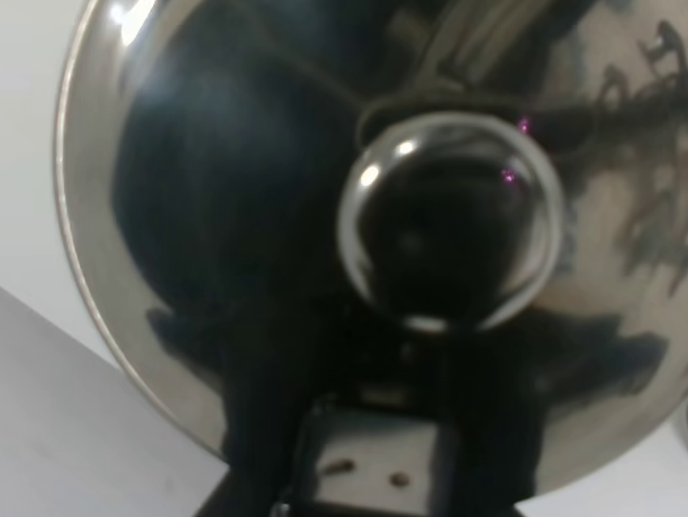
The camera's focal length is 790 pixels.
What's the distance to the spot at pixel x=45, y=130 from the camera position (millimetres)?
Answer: Approx. 293 millimetres.
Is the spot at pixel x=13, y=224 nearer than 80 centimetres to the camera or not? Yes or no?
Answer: Yes.
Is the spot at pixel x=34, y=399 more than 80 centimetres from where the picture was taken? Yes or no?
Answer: No.
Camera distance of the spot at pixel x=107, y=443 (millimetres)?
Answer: Approx. 381 millimetres.
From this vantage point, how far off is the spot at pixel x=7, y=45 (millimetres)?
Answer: Approx. 274 millimetres.
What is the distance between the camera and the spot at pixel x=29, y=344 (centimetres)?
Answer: Approx. 39.3 centimetres.
